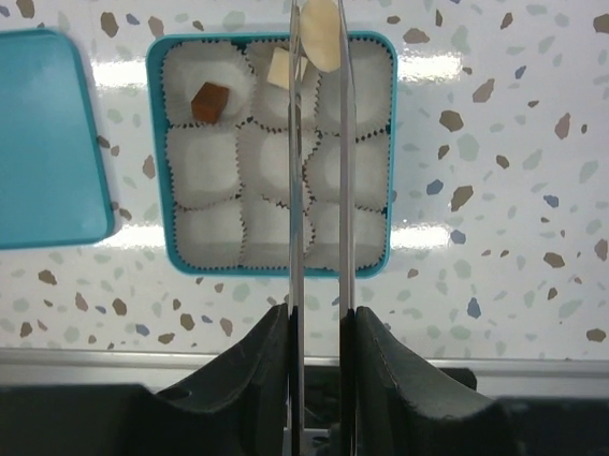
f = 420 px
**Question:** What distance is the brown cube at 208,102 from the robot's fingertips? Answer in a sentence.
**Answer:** The Euclidean distance from the gripper fingertips to the brown cube at 208,102 is 25.3 cm.

